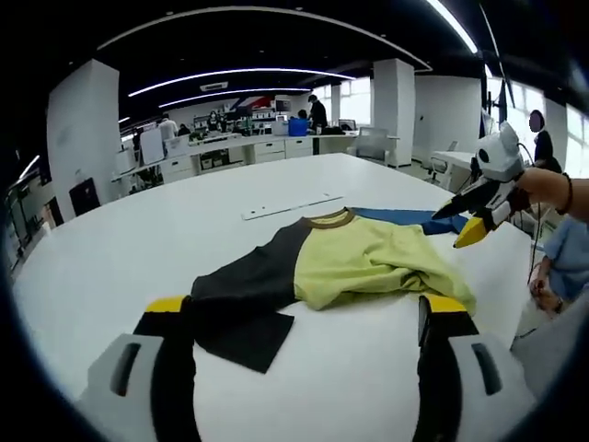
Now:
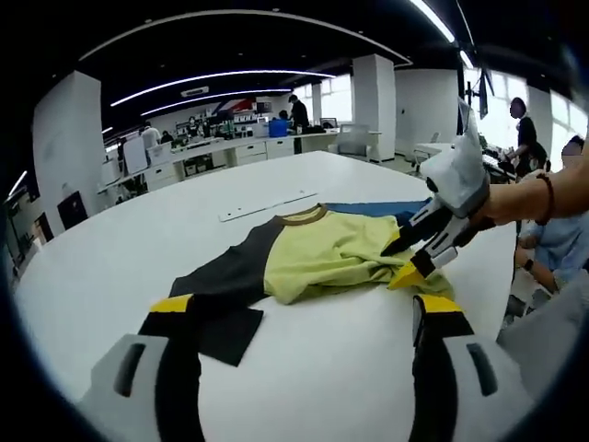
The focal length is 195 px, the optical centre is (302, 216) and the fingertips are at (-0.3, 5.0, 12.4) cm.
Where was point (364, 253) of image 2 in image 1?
[394, 260]
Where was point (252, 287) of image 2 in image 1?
[281, 291]
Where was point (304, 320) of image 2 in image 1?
[335, 327]
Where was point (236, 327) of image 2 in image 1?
[262, 332]
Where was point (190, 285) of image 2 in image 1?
[213, 286]
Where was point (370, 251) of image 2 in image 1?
[399, 259]
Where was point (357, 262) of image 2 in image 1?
[388, 270]
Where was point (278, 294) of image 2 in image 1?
[309, 299]
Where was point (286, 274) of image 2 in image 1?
[317, 280]
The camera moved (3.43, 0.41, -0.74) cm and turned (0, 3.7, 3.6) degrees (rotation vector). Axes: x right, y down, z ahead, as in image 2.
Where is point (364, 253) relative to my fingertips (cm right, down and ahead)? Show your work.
Same point in image 1: (394, 260)
Lens distortion: too large to triangulate
Depth by eye ≈ 28.8 cm
Right of the camera ≈ 9.6 cm
Down from the camera ≈ 5.8 cm
From the fingertips = (right, down, depth) − fingertips = (9.6, 5.8, 28.8) − (-0.3, 5.0, 12.4) = (9.9, 0.8, 16.4) cm
Would the fingertips close on that exact spot? no
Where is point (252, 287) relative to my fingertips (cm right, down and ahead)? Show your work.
Same point in image 1: (281, 291)
Lens distortion: too large to triangulate
Depth by eye ≈ 26.7 cm
Right of the camera ≈ -7.4 cm
Down from the camera ≈ 10.5 cm
From the fingertips = (right, down, depth) − fingertips = (-7.4, 10.5, 26.7) − (-0.3, 5.0, 12.4) = (-7.1, 5.5, 14.3) cm
Would the fingertips close on that exact spot? no
